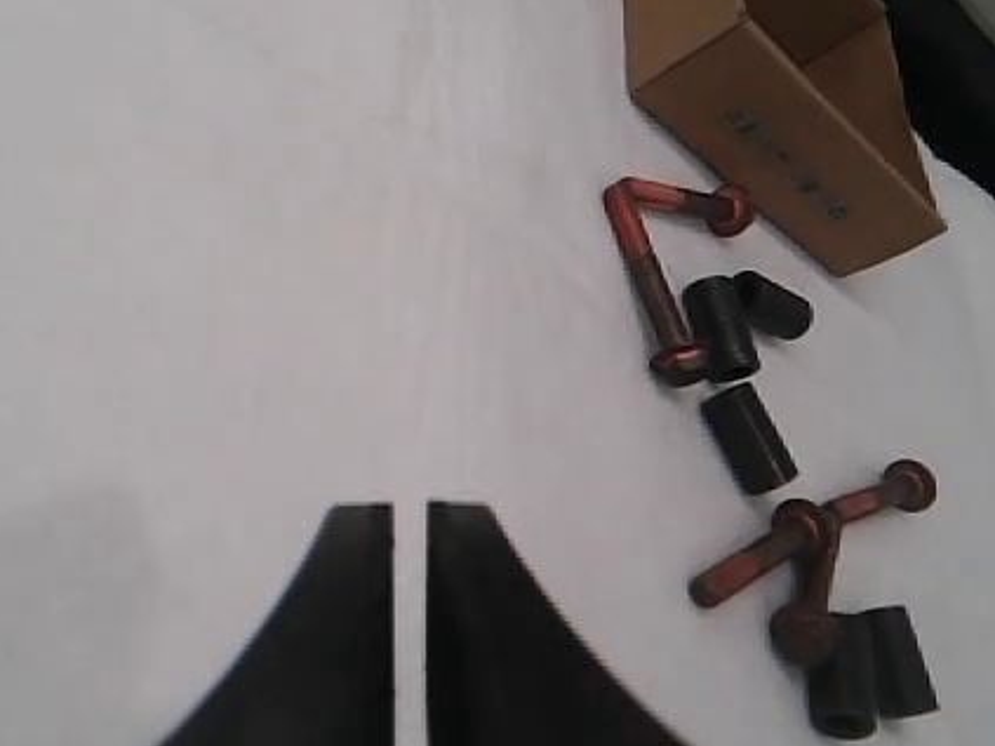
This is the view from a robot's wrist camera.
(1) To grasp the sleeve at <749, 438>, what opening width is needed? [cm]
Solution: 1.9cm
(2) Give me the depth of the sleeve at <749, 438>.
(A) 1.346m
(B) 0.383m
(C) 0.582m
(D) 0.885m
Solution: (B) 0.383m
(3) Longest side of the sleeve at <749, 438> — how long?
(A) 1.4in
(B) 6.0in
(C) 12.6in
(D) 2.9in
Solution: (A) 1.4in
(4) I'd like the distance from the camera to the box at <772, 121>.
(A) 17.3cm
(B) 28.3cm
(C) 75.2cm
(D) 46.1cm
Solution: (D) 46.1cm
